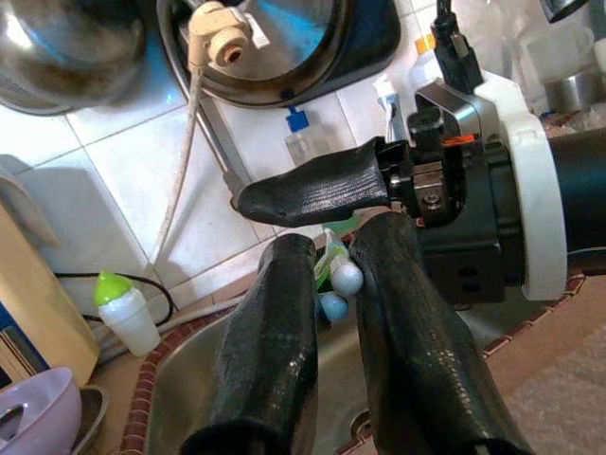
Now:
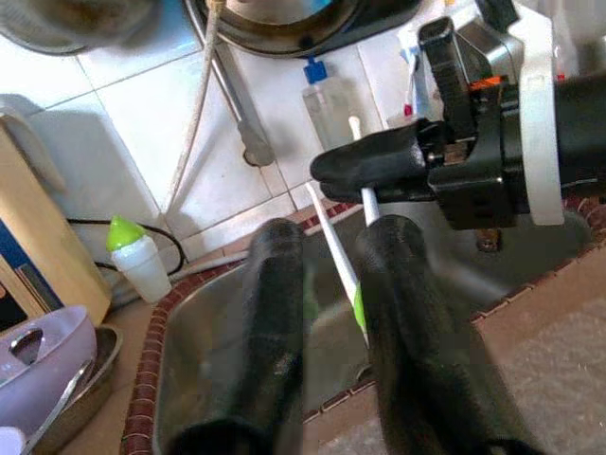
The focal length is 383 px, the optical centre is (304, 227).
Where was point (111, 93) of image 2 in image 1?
[99, 148]
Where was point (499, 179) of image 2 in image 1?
moved
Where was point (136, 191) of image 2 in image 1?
[125, 242]
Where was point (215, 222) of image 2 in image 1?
[204, 269]
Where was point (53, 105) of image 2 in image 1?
[42, 163]
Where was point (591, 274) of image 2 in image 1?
[564, 325]
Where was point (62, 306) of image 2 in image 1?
[48, 368]
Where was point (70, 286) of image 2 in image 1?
[56, 346]
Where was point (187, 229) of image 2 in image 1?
[176, 277]
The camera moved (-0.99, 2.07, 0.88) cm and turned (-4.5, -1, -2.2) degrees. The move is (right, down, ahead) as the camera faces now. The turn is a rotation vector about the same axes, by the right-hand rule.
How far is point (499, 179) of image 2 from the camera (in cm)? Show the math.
In image 1: it moved, so can't triangulate
Estimated depth: about 14.2 cm
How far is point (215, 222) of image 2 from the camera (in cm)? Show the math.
In image 1: (204, 269)
Lens distortion: small
Without the rotation = (204, 269) rotated by (4.5, 1, 2.2) degrees = (211, 235)
Shift in y = 235 - 222 = 13 px
Pixels from centre = 235 - 227 = 8 px
Depth = (focal length * move down - pixels from centre * move ahead) / shift = (383 * 2.07 - 8 * 0.88) / 13 = (792.81 - 7.04) / 13 = 785.77 / 13 = 60.4 cm
